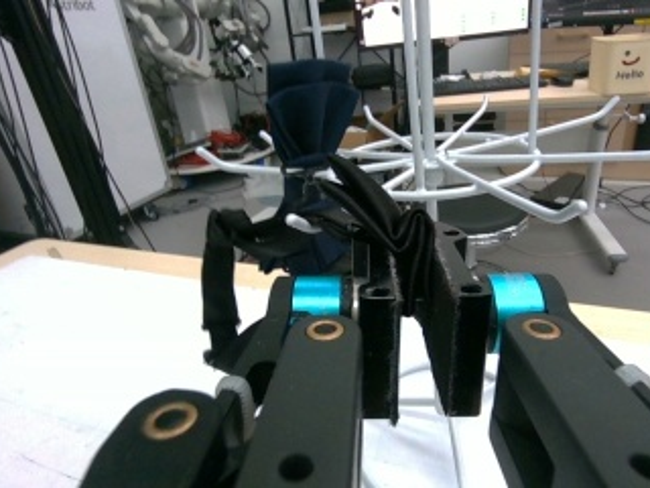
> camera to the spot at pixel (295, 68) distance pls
191 millimetres
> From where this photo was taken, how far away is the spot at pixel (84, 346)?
459 millimetres
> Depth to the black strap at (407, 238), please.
111 millimetres
